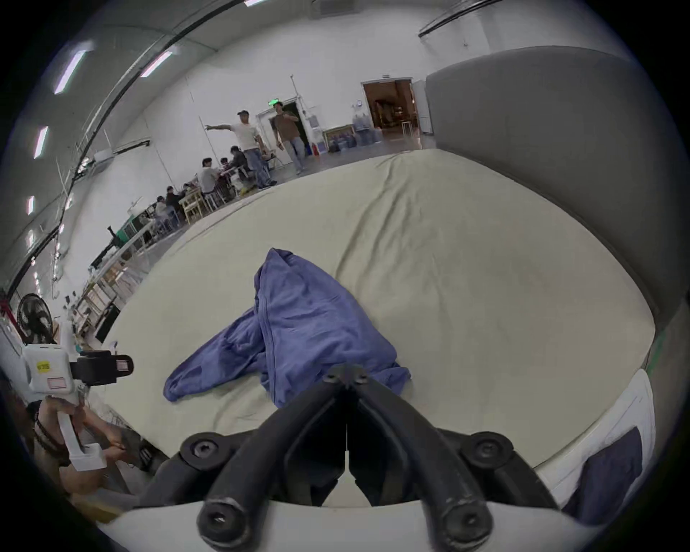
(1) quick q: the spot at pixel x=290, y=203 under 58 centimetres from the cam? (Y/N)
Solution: N.
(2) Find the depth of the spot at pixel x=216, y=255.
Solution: Approximately 66.5 centimetres.
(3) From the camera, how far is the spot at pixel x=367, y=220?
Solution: Approximately 53.2 centimetres.
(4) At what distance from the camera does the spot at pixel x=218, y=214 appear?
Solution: Approximately 123.2 centimetres.
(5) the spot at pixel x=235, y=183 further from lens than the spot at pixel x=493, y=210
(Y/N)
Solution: Y.
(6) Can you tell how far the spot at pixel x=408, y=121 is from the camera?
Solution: Approximately 574.3 centimetres.
